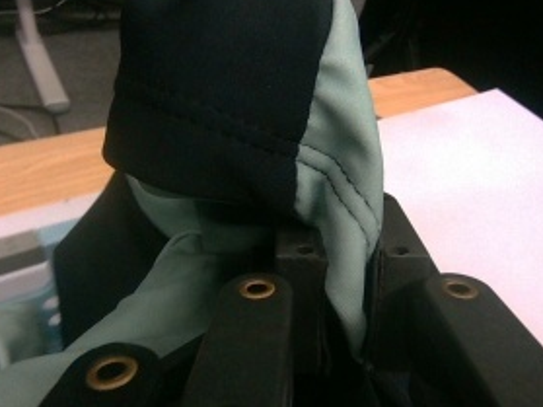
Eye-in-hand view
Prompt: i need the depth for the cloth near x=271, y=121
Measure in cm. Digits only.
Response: 9

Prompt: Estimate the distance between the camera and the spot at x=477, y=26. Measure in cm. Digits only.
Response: 121

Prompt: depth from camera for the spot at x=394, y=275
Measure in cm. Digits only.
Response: 8

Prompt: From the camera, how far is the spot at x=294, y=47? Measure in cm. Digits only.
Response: 9

